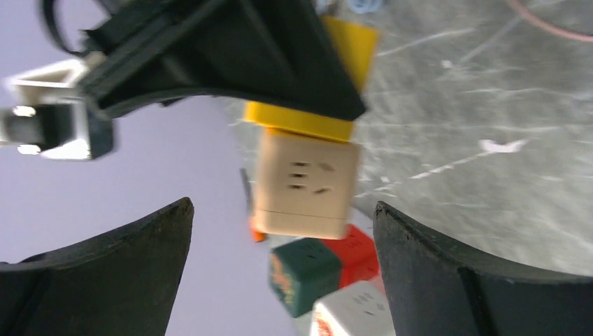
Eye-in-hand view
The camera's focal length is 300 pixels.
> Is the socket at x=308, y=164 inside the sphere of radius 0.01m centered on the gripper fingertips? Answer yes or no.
no
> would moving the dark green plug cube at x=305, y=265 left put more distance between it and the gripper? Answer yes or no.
no
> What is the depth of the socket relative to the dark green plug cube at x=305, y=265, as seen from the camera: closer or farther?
closer
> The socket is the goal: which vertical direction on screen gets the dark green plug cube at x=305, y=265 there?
up
